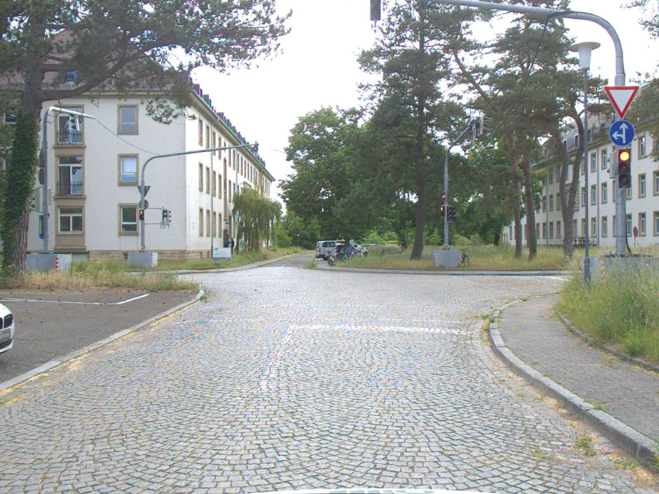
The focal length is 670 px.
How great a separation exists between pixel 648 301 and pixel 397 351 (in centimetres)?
373

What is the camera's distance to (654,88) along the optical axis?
18.7 m

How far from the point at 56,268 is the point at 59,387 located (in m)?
18.5

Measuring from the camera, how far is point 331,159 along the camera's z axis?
55.1m

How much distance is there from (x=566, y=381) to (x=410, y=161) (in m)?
35.6

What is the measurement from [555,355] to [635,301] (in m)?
1.53

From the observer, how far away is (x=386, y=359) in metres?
9.06

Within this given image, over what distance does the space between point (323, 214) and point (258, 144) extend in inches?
779

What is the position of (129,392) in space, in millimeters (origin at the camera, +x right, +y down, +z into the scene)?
(-2146, 1486, 7198)

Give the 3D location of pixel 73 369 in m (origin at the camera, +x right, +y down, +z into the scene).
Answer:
(-3.43, 1.56, 8.99)

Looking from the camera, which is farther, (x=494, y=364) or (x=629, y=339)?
(x=494, y=364)

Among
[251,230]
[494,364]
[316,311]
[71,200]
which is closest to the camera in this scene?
[494,364]

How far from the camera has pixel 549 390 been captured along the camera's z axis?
22.9 feet

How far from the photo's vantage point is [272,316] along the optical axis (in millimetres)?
14351

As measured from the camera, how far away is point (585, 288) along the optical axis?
13230 mm

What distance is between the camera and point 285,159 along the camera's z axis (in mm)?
58033

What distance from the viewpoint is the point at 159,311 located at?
16.0m

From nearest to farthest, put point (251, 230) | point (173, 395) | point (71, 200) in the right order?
1. point (173, 395)
2. point (71, 200)
3. point (251, 230)

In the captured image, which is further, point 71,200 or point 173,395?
point 71,200

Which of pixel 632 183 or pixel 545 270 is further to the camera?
pixel 632 183

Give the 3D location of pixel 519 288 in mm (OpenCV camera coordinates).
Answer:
(6794, 1413, 23662)

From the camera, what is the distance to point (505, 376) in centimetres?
798

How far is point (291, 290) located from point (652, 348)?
14881 millimetres
